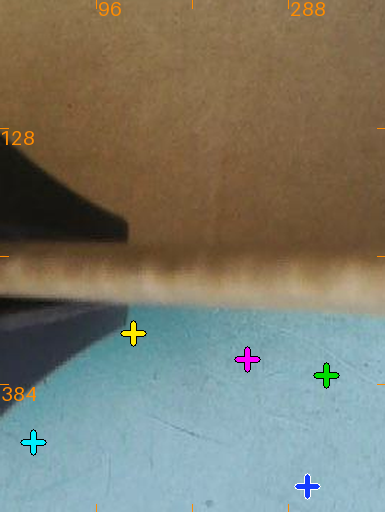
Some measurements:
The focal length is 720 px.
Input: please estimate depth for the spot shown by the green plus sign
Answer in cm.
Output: approx. 40.3 centimeters
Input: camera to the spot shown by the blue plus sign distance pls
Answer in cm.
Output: approx. 39.3 centimeters
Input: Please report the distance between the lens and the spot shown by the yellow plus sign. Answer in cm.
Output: approx. 39.1 centimeters
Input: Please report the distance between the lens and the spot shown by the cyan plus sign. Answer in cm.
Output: approx. 37.6 centimeters
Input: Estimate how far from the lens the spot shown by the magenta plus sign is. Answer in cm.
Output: approx. 39.8 centimeters
